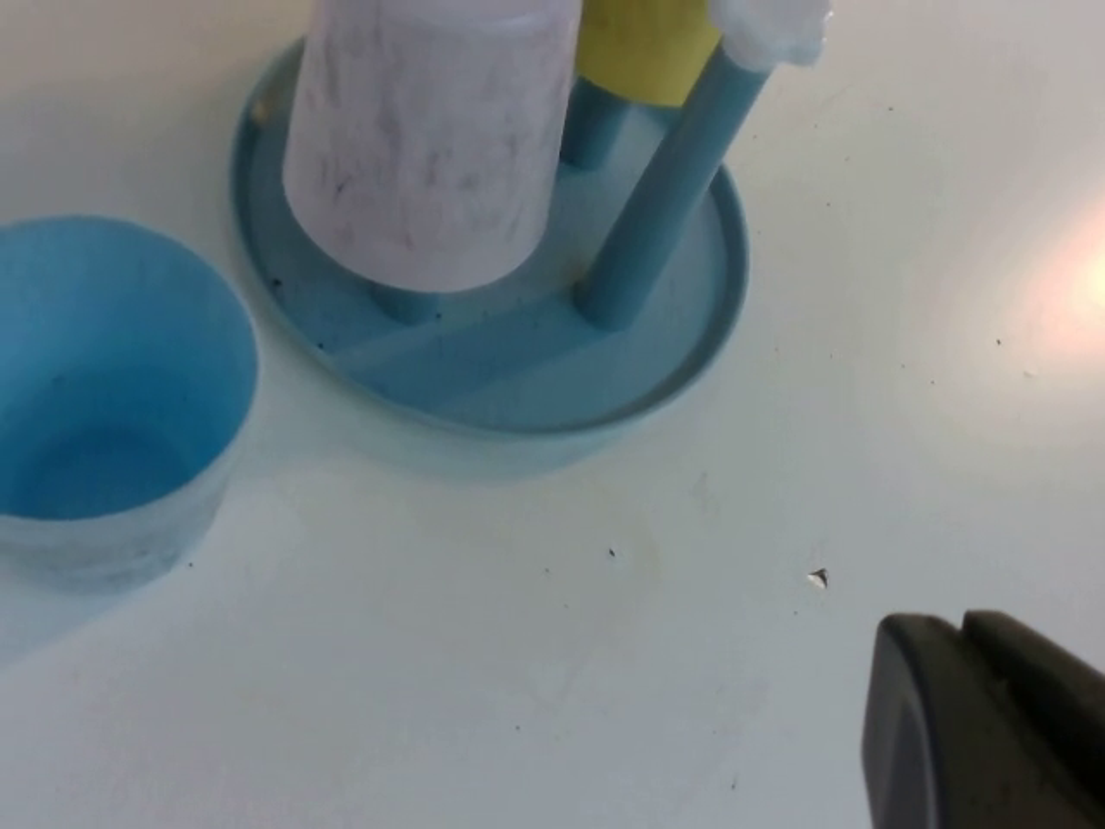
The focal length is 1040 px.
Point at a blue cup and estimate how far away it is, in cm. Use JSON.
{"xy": [128, 344], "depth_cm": 30.0}
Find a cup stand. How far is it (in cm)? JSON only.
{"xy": [501, 358], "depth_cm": 38.2}
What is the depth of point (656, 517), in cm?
36.5
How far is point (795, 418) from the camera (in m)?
0.394
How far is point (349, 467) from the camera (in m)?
0.353
